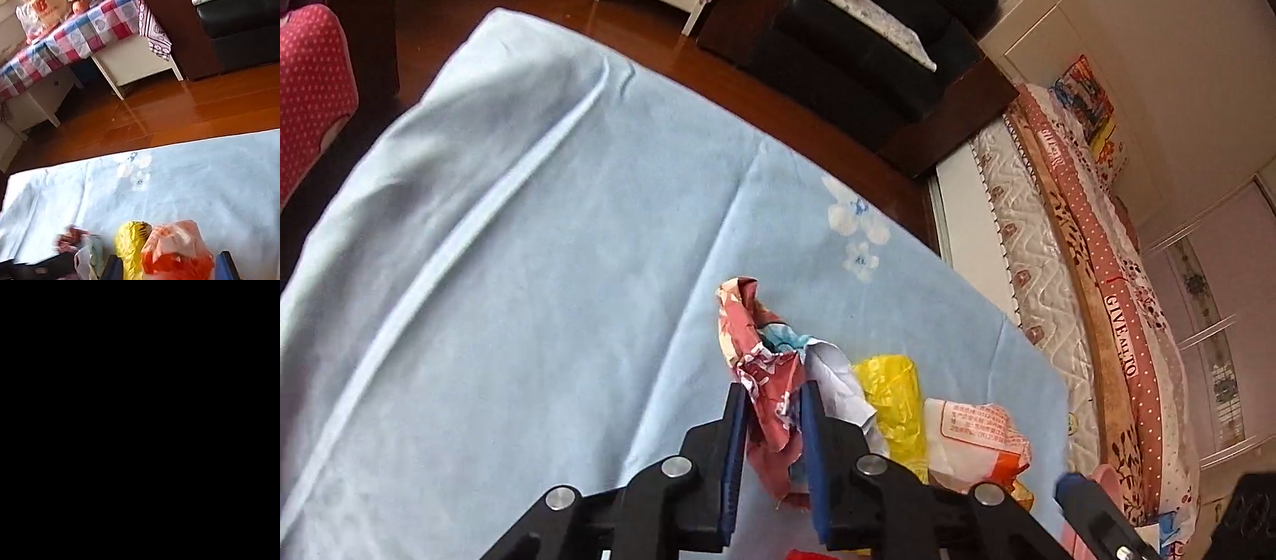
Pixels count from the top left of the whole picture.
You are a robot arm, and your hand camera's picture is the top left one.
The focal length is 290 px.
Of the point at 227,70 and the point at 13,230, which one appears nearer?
the point at 13,230

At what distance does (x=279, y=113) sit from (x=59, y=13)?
1.343 meters

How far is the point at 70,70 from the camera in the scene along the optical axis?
205.9cm

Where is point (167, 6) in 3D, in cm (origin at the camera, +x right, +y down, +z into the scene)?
(10.2, -56.2, 111.8)

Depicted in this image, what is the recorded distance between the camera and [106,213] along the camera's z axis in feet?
0.912

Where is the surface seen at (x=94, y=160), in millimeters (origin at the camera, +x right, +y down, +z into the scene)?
(-52, 23, 332)

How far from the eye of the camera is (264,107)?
3.324ft

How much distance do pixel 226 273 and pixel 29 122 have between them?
1978 mm

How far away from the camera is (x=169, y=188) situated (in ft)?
0.833

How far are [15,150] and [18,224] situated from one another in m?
1.770

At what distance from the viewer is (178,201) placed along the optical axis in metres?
0.239

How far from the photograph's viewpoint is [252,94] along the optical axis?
3.611ft

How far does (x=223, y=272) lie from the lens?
9.4 cm

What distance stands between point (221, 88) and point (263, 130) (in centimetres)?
35.5

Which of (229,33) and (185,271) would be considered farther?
(229,33)

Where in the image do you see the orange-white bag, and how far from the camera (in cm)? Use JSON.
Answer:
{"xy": [176, 267], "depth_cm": 14.5}

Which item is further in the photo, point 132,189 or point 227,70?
point 227,70

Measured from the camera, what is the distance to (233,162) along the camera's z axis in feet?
0.762
